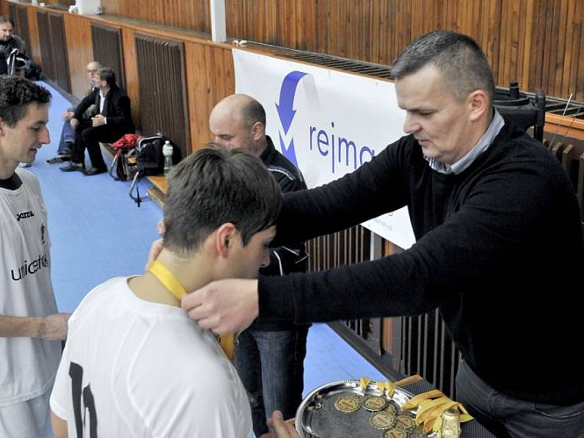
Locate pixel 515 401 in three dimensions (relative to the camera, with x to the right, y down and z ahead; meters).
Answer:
(0.68, 0.56, 2.10)

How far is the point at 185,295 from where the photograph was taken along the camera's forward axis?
1520 mm

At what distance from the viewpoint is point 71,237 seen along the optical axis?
723cm

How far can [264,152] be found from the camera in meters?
3.39

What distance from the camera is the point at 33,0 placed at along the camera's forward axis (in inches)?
718

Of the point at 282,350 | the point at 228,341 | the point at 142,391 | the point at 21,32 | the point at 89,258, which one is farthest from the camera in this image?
the point at 21,32

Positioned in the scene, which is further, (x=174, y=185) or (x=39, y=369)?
(x=39, y=369)

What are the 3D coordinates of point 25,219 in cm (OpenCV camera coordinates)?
(-111, 0, 284)

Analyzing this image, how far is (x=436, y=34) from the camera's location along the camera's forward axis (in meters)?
1.81

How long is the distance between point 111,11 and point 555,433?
12.5 meters

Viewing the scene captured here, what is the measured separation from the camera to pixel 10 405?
2780mm

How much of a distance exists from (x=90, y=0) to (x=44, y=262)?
427 inches

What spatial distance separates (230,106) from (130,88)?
23.7 feet

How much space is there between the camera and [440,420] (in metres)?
2.07

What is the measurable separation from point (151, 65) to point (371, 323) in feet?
17.8

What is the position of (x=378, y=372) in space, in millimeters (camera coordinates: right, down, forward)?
(594, 1050, 4675)

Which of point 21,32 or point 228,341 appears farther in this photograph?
point 21,32

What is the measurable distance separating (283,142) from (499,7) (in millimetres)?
1954

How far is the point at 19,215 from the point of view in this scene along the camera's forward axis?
279 cm

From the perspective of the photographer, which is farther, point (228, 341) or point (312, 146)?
point (312, 146)

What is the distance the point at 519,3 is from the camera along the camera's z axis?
372 centimetres

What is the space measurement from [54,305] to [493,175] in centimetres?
207

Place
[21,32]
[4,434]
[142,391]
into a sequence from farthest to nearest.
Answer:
[21,32], [4,434], [142,391]
